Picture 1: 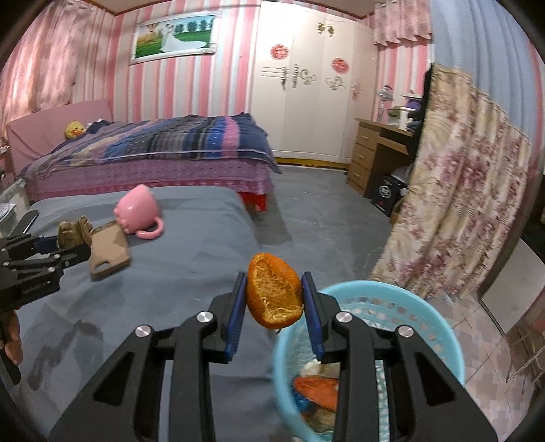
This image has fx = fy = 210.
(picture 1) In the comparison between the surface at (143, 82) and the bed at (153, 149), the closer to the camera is the bed at (153, 149).
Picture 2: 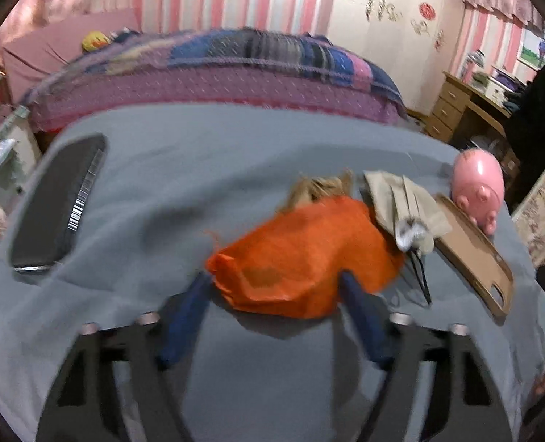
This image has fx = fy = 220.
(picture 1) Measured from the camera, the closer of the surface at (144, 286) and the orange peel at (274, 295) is the orange peel at (274, 295).
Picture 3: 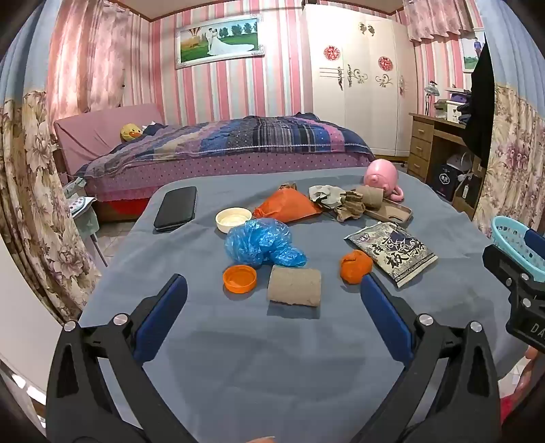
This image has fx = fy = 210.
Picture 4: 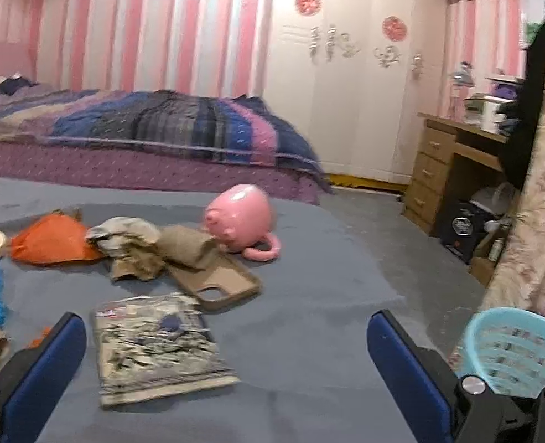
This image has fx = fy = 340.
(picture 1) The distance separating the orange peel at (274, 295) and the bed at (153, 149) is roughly 116 cm.
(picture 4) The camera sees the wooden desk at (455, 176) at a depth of 189 cm.
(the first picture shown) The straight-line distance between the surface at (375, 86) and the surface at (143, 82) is 321 cm.
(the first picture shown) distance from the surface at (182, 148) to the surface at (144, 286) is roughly 94 cm
